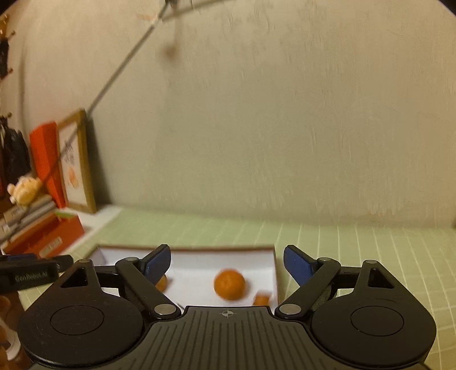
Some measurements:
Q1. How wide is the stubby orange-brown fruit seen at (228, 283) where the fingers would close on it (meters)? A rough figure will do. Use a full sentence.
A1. The real width of the stubby orange-brown fruit seen at (228, 283) is roughly 0.04 m.

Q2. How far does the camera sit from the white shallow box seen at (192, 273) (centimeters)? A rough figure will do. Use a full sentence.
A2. Along the camera's viewing axis, the white shallow box seen at (192, 273) is 32 cm out.

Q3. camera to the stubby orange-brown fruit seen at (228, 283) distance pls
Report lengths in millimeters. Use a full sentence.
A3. The z-distance from the camera to the stubby orange-brown fruit seen at (228, 283) is 256 mm.

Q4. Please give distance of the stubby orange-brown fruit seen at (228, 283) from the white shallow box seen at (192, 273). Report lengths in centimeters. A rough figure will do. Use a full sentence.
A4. The 3D distance between the stubby orange-brown fruit seen at (228, 283) and the white shallow box seen at (192, 273) comes to 9 cm.

